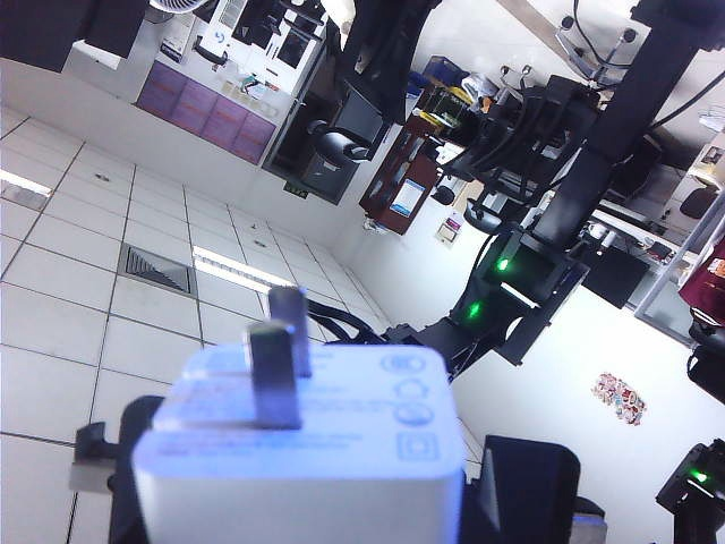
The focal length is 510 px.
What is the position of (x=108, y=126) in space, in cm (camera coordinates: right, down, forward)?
(-283.5, -156.4, 562.8)

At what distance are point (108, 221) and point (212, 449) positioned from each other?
4.60 m

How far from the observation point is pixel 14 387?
219.5 cm

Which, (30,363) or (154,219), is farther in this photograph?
(154,219)

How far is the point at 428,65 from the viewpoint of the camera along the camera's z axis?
16.064ft

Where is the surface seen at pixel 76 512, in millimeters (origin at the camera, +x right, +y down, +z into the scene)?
(-1037, 859, 1829)

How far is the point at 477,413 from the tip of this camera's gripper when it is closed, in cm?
421.9

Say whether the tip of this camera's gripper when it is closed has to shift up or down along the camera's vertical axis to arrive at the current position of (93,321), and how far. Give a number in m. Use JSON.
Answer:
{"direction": "down", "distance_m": 0.247}

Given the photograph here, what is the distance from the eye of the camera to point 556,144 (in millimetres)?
2806

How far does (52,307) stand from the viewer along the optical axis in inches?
110.72

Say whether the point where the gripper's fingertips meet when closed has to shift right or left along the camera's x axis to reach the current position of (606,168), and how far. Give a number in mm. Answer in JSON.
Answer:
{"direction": "right", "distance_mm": 209}

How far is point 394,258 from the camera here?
5.79 m

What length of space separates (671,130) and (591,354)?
1519mm

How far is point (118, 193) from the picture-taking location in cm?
480.5

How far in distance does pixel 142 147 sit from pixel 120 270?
274.1 cm

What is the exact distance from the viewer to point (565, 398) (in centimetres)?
347.2

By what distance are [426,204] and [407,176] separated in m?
0.39

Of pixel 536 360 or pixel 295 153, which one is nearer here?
pixel 536 360

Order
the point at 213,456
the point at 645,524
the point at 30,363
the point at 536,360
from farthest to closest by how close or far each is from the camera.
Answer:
1. the point at 536,360
2. the point at 645,524
3. the point at 30,363
4. the point at 213,456

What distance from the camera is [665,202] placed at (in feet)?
11.07

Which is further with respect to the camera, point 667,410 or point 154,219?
point 154,219

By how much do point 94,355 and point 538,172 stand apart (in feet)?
8.35

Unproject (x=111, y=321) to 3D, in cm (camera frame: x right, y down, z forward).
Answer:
(-148.0, 29.3, 297.5)

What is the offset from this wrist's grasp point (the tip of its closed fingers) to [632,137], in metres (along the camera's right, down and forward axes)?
(0.220, -0.144, 0.320)

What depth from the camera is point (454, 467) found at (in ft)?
0.24

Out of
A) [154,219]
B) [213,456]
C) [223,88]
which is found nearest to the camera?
[213,456]

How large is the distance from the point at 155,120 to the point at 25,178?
76.21 inches
